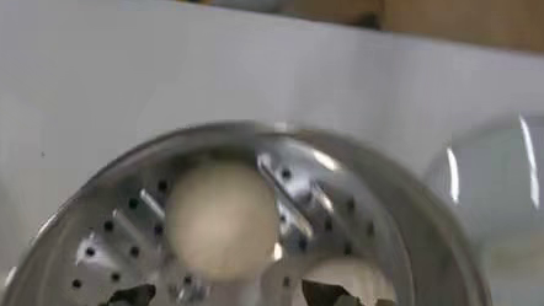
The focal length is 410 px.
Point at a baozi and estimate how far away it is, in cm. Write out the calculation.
Position in the image: (223, 219)
Edge pixels: (166, 221), (278, 221)
Apparent size = 278 - 166 = 112 px
Physical size ≈ 6.8 cm
Depth = focal length * physical size / apparent size = 410 * 6.8 / 112 = 24.9 cm
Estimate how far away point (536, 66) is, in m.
0.441
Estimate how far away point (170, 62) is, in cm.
40.0
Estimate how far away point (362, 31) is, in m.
0.412
